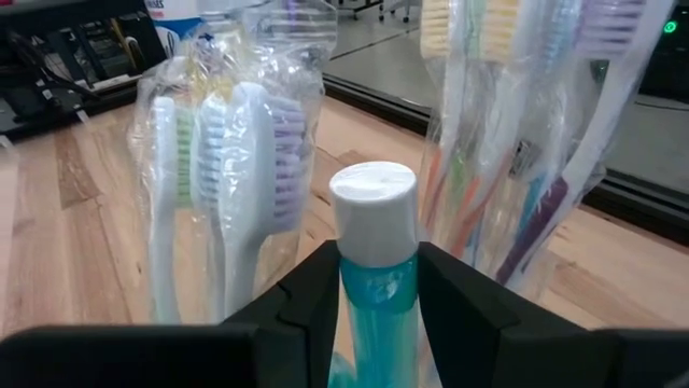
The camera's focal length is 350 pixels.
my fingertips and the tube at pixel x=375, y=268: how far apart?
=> About 1.8 centimeters straight-line.
